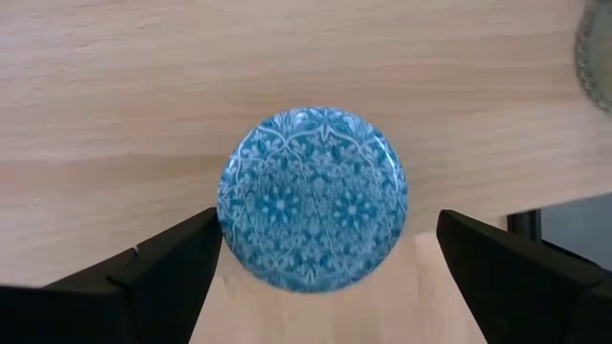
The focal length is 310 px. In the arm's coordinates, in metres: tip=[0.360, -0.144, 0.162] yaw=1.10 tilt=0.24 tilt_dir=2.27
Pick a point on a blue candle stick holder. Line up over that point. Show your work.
Blue candle stick holder: pixel (313, 197)
Where the gripper would land: (335, 224)
Error right in the image ≈ -0.009 m
Error up in the image ≈ 0.012 m
Image right, in the arm's axes = (cos(yaw), sin(yaw)) = (cos(1.10), sin(1.10)) = (0.454, 0.891)
Image up, in the arm's axes = (-sin(yaw), cos(yaw)) = (-0.891, 0.454)
Move = error right · image right + error up · image up = -0.009 · (0.454, 0.891) + 0.012 · (-0.891, 0.454) = (-0.015, -0.003) m
New position = tip + move = (0.360, -0.144) + (-0.015, -0.003) = (0.345, -0.147) m
Length of the move = √((-0.015)² + (-0.003)²) = 0.015 m
Lined up to begin with (within 0.02 m)? 0.015 < 0.02, so yes
